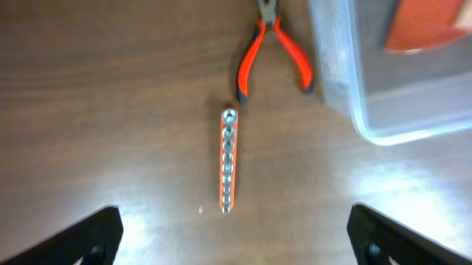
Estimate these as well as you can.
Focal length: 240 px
The handle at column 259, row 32's position minus the fingertip position, in camera axes x right, y up, z backward, units of centimetres: what is it?
(2.4, 13.4, -14.1)
